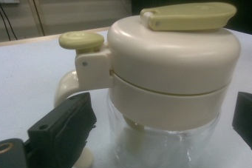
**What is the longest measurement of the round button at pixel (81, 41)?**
The actual length of the round button at pixel (81, 41) is close to 20 millimeters.

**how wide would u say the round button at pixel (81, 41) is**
The round button at pixel (81, 41) is approximately 11 millimeters in width.

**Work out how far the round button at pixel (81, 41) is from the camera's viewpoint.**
The distance from the camera to the round button at pixel (81, 41) is 77 millimeters.

